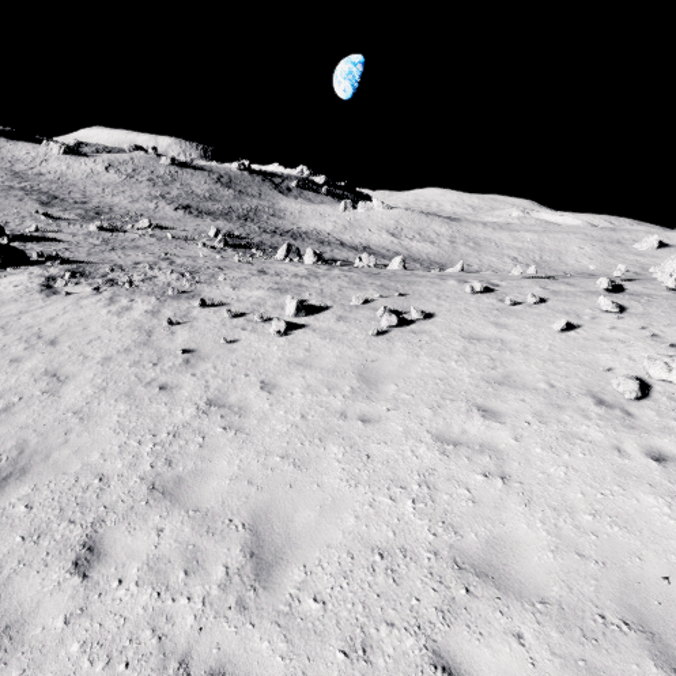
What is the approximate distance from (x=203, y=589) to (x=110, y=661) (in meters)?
0.96

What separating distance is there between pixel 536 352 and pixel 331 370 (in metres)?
4.39

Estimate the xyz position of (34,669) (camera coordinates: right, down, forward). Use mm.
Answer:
(-2757, 3024, 3979)

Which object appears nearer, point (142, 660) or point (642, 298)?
point (142, 660)

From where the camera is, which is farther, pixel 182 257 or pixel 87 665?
pixel 182 257

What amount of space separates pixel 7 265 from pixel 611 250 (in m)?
75.5

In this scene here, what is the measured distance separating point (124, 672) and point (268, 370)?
232 inches

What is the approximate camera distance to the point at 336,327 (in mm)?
11585

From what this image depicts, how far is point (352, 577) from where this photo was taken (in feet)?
15.5

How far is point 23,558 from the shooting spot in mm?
5077

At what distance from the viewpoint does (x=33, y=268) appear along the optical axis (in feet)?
66.9

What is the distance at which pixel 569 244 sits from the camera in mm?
70749

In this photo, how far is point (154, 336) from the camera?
11.5m

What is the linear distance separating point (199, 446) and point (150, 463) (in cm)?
73

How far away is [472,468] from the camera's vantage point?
608 centimetres

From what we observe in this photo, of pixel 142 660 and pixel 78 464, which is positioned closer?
pixel 142 660

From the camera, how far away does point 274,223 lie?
7463cm

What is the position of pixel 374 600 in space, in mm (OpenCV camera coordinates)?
(385, 2721, 4470)

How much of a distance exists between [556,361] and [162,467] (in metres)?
7.57

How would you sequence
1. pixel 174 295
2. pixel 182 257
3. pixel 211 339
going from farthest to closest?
pixel 182 257, pixel 174 295, pixel 211 339

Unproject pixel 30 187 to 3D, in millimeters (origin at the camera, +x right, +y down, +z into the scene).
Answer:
(-45778, -22477, 66052)

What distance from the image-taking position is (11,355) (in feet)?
33.8

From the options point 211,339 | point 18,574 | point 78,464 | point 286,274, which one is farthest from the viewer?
point 286,274
